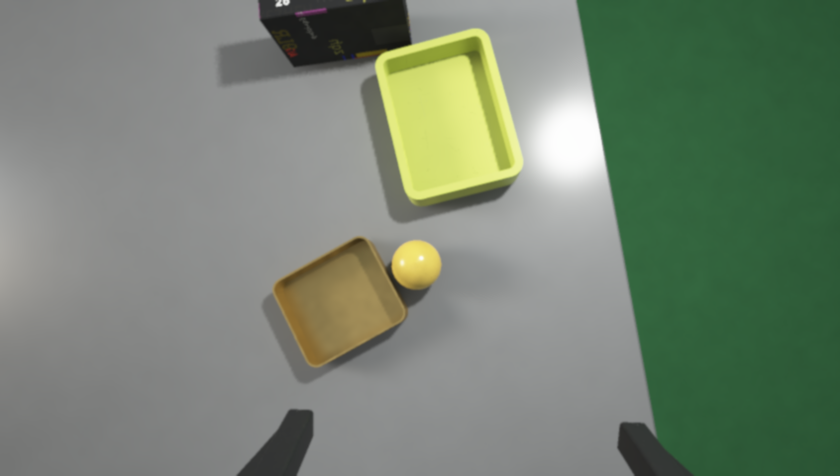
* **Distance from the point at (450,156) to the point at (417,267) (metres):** 0.111
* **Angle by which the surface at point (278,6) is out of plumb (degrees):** 90
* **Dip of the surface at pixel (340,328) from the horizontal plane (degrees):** 0
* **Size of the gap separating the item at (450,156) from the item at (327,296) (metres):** 0.051
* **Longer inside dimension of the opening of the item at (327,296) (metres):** 0.091
